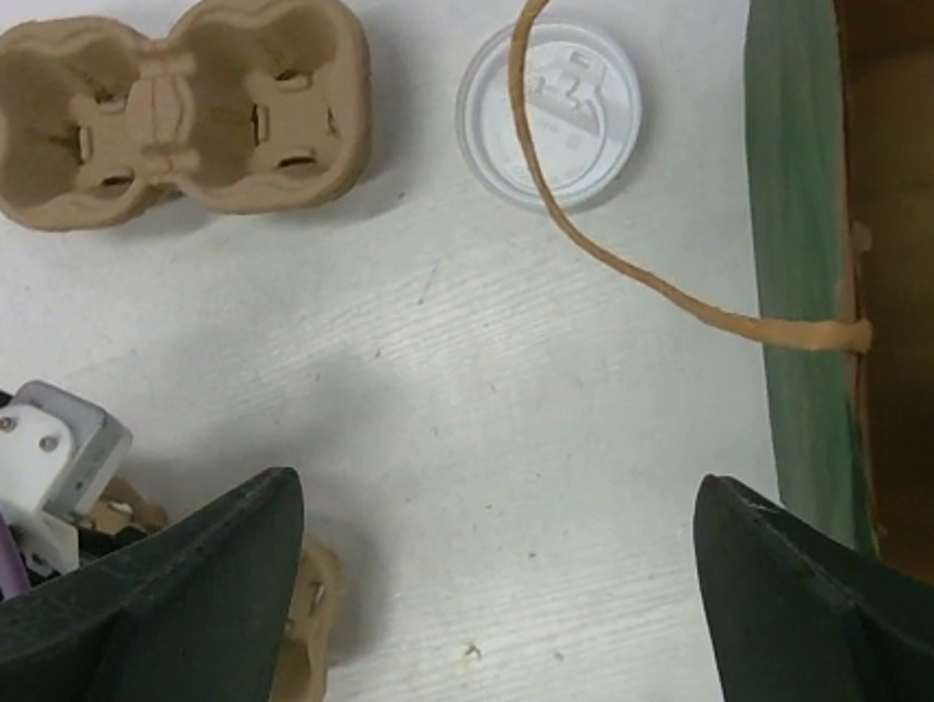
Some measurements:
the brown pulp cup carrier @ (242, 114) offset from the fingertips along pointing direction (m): 0.309
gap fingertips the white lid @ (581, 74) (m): 0.322
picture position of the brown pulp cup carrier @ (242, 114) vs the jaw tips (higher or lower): higher
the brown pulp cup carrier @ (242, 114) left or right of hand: left
